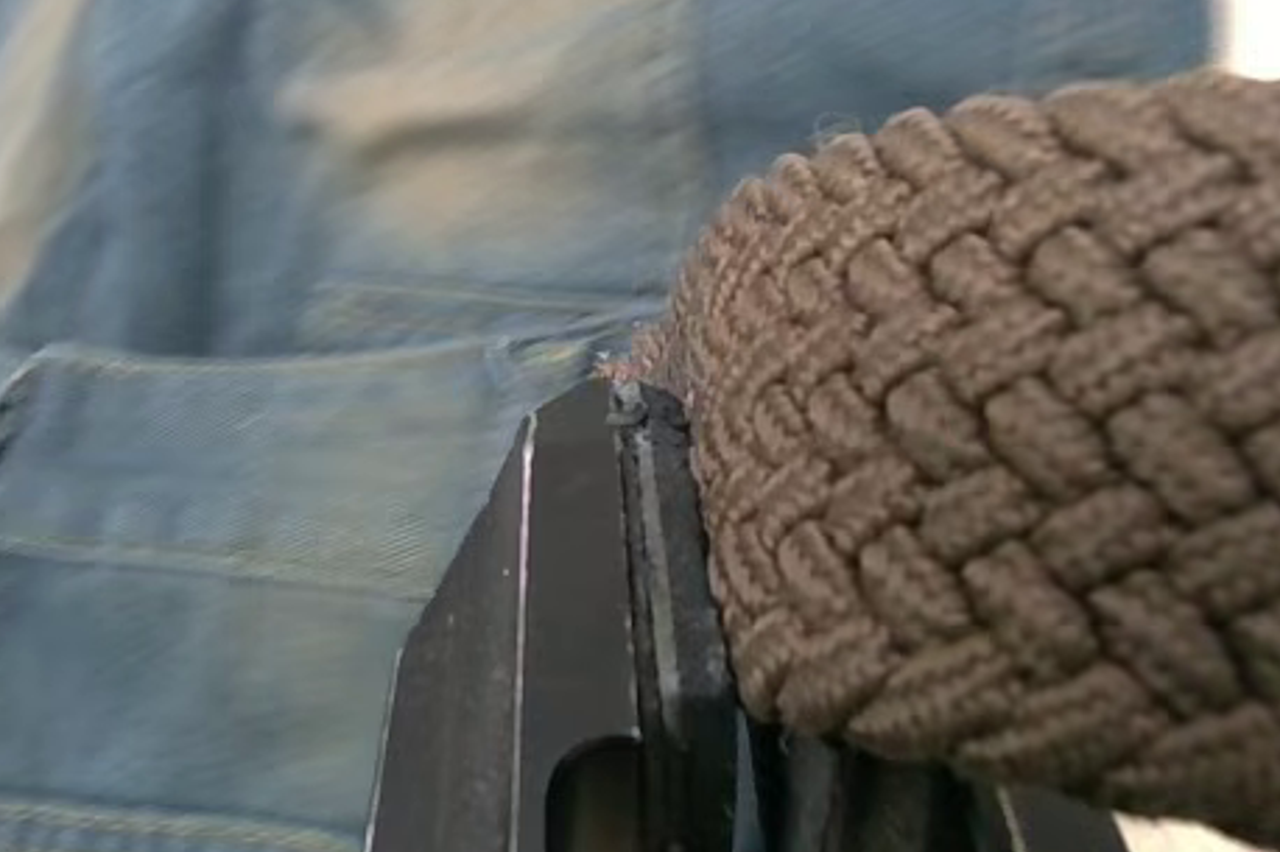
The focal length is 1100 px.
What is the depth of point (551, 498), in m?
0.07
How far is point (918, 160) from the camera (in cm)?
6.2
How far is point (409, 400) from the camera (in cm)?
21.2
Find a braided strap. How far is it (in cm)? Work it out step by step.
Position in the image: (1108, 400)
Opposite edges: (1080, 90), (1080, 794)
Apparent span = 794 - 90 = 704 px
Physical span: about 3.7 cm
Depth = focal length * physical span / apparent span = 1100 * 3.7 / 704 = 5.8 cm
